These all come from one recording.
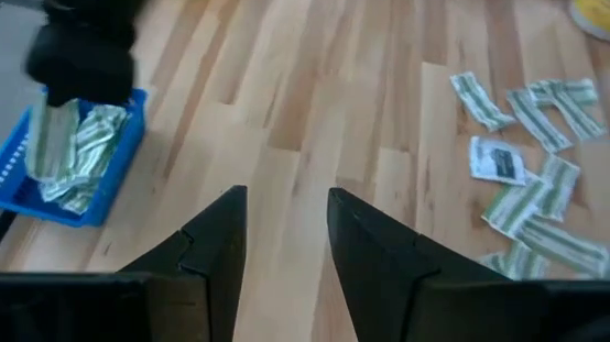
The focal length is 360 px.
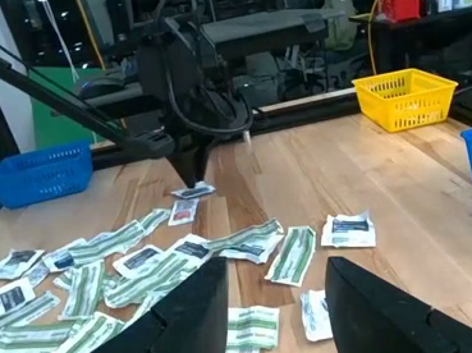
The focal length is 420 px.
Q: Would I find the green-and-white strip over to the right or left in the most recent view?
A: Left.
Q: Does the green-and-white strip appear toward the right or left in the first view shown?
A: Right.
